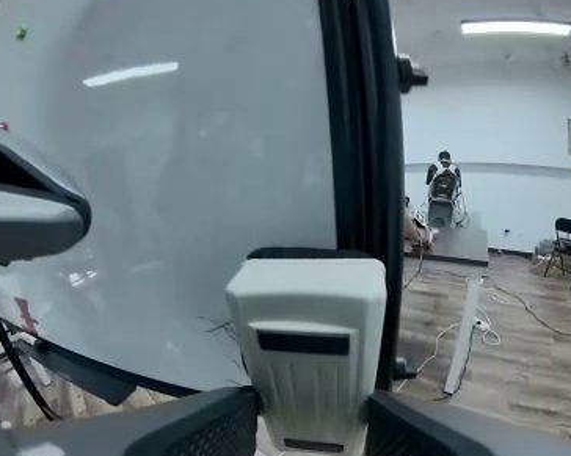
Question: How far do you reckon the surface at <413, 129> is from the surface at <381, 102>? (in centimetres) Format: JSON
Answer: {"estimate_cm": 430.5}

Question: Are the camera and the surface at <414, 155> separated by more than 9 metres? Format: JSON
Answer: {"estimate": false}

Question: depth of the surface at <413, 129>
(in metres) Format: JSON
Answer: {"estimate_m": 3.562}

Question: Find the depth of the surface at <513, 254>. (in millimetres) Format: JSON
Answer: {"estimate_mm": 2791}

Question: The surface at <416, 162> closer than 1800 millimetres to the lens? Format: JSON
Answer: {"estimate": false}

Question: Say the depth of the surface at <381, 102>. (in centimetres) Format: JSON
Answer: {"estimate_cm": 11.7}

